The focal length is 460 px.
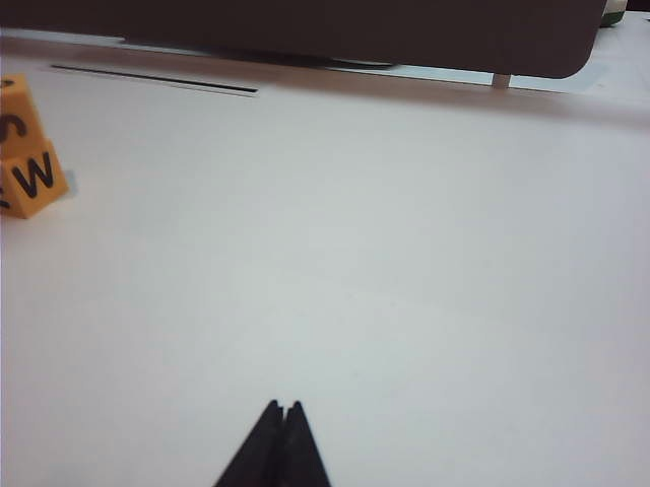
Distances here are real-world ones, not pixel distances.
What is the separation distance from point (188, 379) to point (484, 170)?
0.34 meters

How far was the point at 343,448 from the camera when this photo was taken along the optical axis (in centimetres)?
22.2

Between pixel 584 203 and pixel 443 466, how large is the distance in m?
0.29

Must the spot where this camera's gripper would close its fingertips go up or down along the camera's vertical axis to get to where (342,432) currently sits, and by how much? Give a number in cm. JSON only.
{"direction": "down", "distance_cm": 5.7}

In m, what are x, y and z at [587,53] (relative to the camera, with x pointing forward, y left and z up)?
(0.600, -0.332, 0.245)

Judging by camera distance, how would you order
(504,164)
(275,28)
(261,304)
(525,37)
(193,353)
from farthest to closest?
(275,28), (525,37), (504,164), (261,304), (193,353)

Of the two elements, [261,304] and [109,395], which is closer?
[109,395]

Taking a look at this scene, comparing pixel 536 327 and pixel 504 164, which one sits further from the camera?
pixel 504 164

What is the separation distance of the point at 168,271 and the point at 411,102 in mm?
420

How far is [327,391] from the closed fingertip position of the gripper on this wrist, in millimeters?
159

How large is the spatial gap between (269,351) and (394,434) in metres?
0.09

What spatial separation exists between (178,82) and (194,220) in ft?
1.26

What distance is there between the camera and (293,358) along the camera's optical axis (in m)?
0.27

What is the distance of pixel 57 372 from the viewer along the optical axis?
0.26 m

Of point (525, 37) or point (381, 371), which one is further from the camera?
point (525, 37)

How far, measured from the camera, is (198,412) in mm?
237

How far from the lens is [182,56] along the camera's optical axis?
79.9 cm

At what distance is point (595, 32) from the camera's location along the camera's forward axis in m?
0.58

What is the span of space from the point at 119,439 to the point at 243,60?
2.265 feet

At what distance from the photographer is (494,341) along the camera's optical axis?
0.912 feet

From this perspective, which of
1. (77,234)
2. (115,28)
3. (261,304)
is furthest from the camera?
(115,28)

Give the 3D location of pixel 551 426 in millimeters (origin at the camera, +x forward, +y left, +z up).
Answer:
(233, -111, -93)

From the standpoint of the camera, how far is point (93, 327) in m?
0.28

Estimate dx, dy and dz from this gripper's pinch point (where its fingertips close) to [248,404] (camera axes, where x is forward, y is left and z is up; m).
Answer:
(0.146, 0.034, -0.048)

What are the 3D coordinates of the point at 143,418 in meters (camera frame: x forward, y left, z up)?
(0.234, 0.094, -0.089)

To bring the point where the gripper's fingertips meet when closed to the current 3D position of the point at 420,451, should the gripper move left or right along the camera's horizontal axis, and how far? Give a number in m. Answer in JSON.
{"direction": "right", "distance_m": 0.052}

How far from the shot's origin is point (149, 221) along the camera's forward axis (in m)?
0.38
